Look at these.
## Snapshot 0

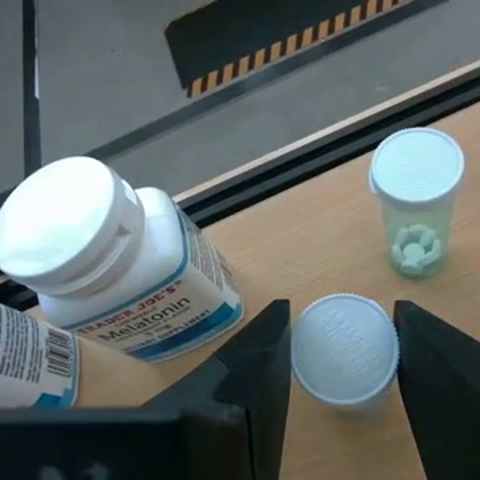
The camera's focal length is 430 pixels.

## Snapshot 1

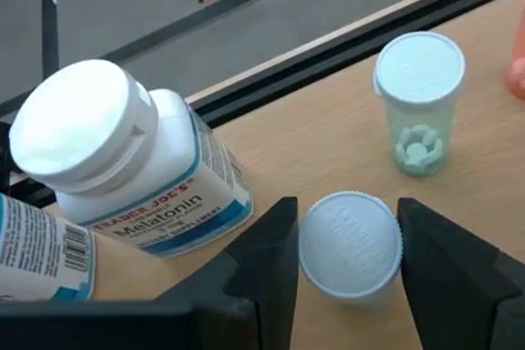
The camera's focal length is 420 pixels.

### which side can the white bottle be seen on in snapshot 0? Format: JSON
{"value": "left"}

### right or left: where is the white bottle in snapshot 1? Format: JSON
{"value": "left"}

